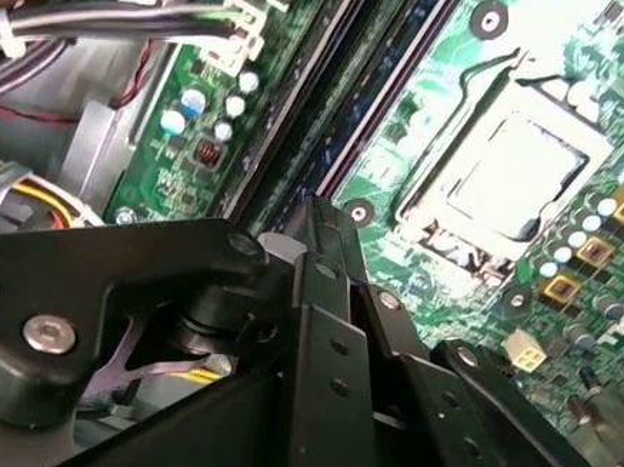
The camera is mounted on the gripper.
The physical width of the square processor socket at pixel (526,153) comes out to 0.054 m.
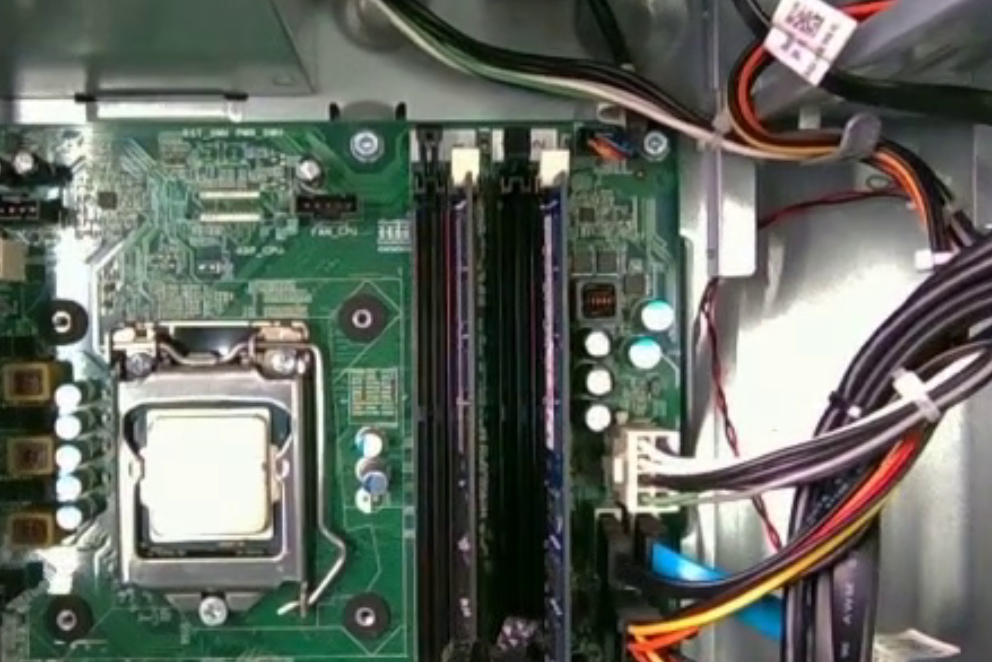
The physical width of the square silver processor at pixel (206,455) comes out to 0.031 m.
